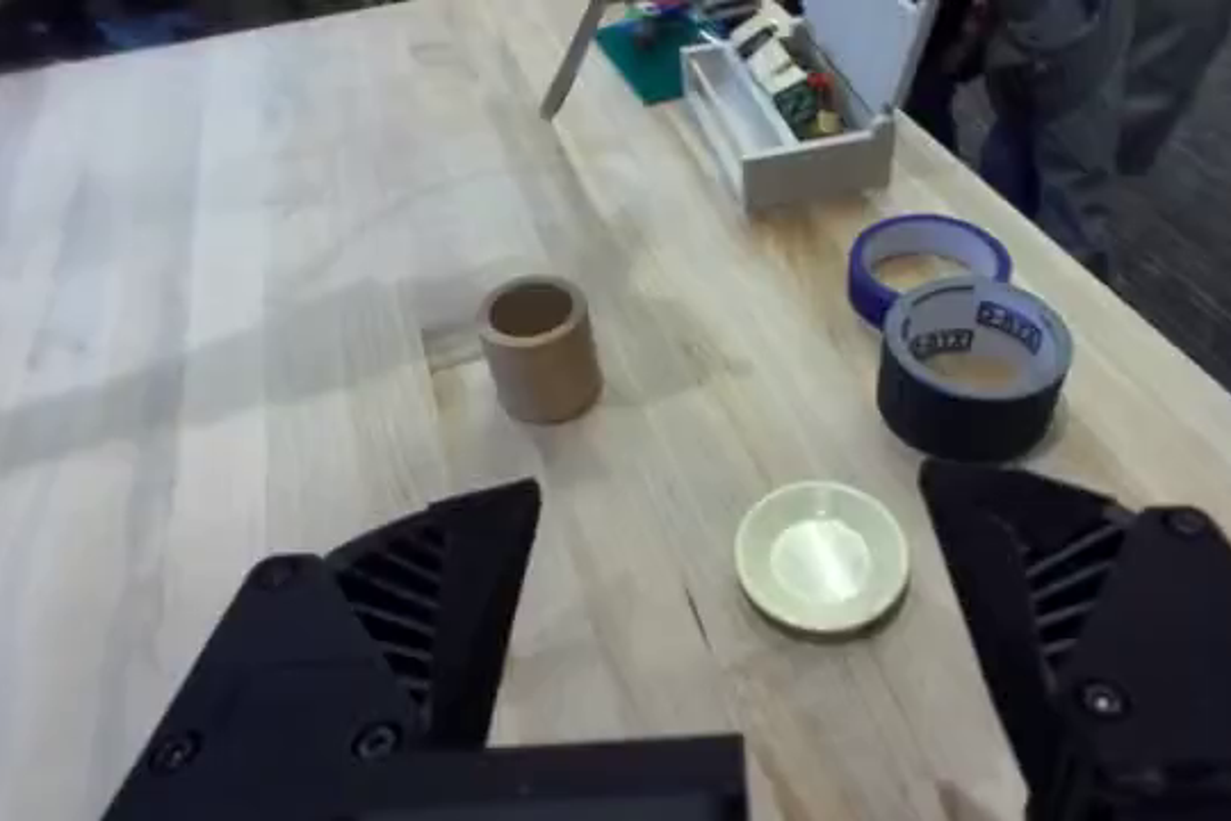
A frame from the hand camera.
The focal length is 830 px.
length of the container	3.1 inches
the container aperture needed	2.2 inches
